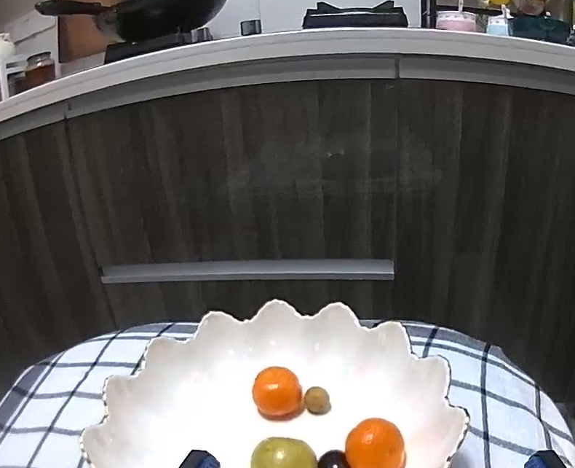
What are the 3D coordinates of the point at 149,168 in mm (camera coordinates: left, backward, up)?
(246, -769, 123)

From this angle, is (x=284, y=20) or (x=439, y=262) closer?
(x=439, y=262)

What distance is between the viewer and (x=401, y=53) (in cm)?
61.2

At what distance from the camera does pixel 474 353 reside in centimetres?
41.4

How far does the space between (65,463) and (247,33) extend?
0.702 m

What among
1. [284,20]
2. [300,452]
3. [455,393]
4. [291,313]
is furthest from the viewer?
[284,20]

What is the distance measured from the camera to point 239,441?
349mm

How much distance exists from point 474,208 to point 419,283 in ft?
0.546

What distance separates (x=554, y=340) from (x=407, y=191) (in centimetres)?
42.1

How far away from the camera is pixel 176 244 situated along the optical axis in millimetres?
818

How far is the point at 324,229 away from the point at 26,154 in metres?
0.625

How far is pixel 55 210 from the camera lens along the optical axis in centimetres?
83.6

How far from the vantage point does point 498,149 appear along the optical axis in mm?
645

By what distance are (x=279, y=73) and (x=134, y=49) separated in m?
0.433

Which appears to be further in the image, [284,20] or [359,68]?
[284,20]

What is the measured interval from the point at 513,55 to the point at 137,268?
75.3 cm

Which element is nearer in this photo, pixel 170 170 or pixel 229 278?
pixel 170 170

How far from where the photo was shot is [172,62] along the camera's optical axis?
26.30 inches

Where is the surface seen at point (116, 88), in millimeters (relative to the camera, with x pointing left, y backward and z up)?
(304, -722, 263)

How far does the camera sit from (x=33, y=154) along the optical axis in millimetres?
797

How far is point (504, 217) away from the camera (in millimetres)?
683

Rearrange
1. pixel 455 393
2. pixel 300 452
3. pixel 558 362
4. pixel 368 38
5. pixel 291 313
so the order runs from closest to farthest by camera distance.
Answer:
1. pixel 300 452
2. pixel 455 393
3. pixel 291 313
4. pixel 368 38
5. pixel 558 362

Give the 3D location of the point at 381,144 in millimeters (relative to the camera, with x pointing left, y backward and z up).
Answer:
(-140, -684, 142)
